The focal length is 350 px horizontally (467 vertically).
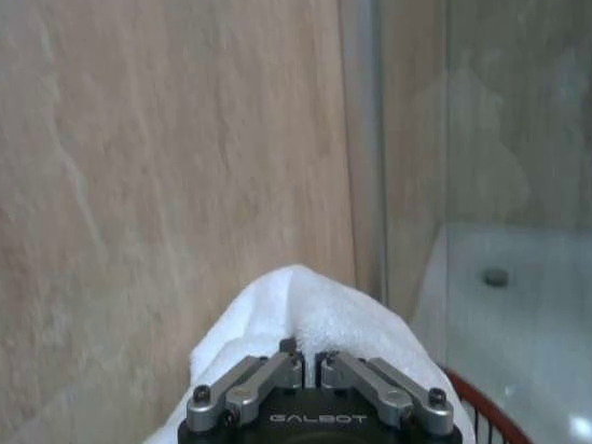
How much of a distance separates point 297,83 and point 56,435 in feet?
0.89

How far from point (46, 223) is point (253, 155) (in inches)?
6.12

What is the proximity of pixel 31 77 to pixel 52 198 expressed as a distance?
1.66 inches

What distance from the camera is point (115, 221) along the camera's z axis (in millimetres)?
193

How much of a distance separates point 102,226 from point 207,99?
0.10 m

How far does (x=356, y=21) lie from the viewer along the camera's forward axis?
1.336ft

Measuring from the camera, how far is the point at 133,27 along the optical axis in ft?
0.64

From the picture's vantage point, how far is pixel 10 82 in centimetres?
15.0

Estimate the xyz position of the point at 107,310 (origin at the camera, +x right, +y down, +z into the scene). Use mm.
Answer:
(-107, 38, 193)

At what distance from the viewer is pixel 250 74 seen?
0.912 ft

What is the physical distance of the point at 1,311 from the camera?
0.498 feet

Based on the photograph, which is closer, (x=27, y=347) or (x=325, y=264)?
(x=27, y=347)

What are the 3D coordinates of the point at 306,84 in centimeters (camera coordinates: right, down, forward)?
(0.9, -10.1, 34.6)

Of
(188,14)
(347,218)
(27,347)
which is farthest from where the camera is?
(347,218)

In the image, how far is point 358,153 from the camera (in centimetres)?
44.6

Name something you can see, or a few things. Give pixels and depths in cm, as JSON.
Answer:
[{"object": "towel", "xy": [307, 304], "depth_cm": 20.1}]

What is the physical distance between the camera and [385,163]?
17.78 inches

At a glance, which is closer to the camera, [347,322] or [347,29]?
[347,322]
